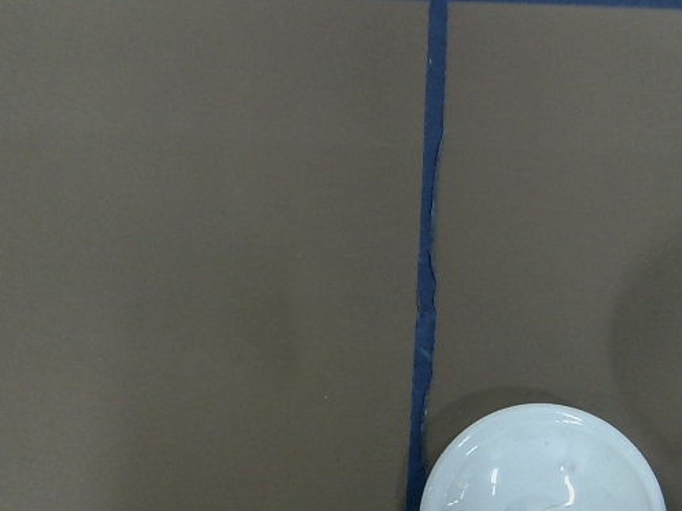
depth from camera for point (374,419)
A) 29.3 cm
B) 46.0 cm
A
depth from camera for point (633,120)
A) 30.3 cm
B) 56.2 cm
A
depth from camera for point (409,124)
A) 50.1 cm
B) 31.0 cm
B
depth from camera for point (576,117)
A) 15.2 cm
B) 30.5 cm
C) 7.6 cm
B
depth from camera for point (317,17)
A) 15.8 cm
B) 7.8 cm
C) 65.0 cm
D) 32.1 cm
D
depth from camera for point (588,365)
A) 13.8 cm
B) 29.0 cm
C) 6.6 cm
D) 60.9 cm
B
